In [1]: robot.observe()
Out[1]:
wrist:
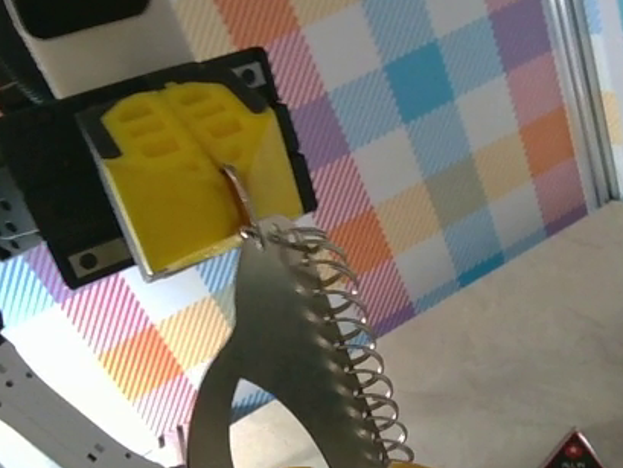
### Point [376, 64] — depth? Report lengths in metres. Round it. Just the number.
0.82

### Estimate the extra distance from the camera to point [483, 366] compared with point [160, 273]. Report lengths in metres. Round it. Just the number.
0.54

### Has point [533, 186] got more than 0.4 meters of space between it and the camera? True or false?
True.

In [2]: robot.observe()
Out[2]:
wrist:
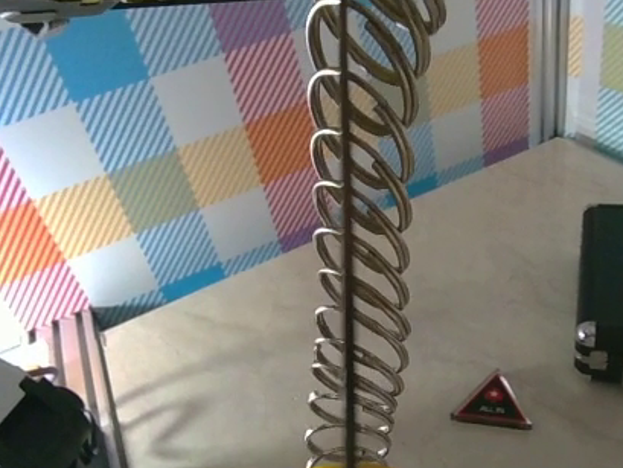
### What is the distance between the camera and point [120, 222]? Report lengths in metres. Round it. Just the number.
0.75

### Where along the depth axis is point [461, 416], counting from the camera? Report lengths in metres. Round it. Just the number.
0.51

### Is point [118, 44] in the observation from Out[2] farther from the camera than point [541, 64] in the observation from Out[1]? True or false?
False.

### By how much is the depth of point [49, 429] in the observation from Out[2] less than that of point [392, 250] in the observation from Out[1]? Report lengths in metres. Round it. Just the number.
0.46

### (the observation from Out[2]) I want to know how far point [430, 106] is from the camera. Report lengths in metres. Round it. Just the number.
0.86

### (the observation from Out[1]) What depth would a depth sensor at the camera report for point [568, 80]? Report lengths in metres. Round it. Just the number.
0.91

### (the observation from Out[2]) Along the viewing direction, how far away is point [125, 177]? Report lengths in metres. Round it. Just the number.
0.73

